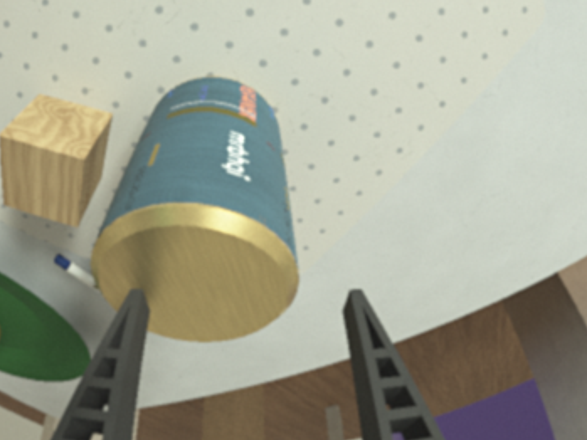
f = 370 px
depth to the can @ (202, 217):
0.10m
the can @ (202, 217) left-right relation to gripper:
left
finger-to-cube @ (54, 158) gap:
0.11m
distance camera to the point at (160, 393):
0.46m
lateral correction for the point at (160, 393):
left
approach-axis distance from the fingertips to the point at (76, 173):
0.06m
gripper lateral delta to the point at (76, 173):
left by 0.08m
